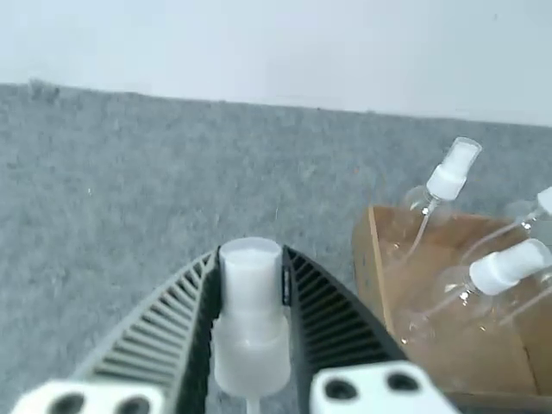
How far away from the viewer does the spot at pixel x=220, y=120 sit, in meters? 0.519 m
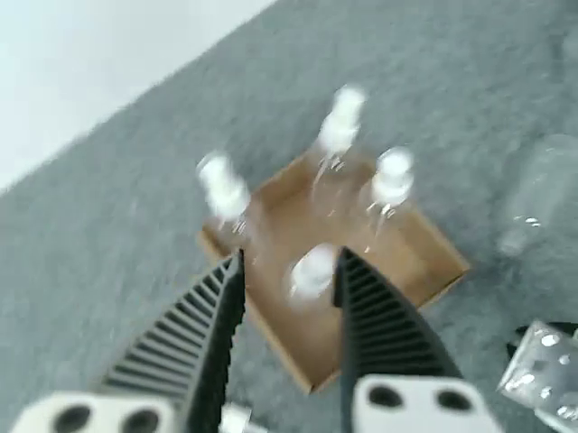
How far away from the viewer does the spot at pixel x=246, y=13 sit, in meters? 0.542 m
